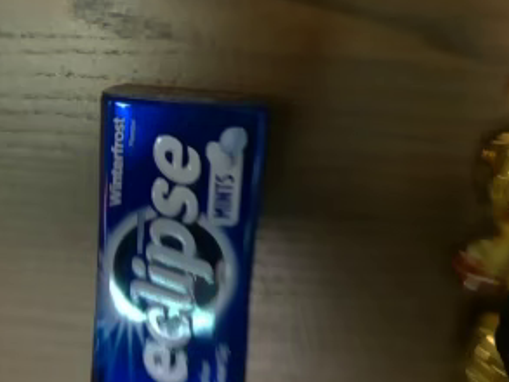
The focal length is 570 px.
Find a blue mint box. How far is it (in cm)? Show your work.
Position in the image: (183, 139)
Opposite edges: (99, 238), (253, 252)
Size in pixels = sqrt((253 - 99)^2 + (252 - 238)^2) = 155 px
Actual size: about 3.6 cm
Depth = focal length * actual size / size in pixels = 570 * 3.6 / 155 = 13.2 cm
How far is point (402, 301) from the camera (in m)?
0.16
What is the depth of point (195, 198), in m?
0.13
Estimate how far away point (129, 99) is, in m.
0.13
